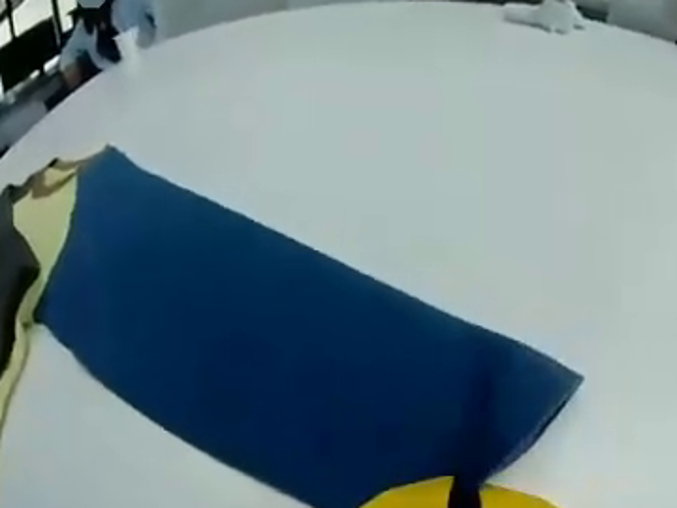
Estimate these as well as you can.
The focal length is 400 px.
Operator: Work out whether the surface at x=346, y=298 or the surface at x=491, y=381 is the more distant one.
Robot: the surface at x=346, y=298
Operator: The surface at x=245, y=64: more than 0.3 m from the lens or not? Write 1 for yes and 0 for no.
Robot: 1
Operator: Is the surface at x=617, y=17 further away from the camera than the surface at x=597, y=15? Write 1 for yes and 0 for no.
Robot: 0
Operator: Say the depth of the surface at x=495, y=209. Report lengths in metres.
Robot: 0.206 m
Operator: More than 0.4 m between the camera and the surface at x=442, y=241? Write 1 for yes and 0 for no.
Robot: 0
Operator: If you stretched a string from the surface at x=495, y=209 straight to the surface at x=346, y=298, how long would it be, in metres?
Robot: 0.098 m
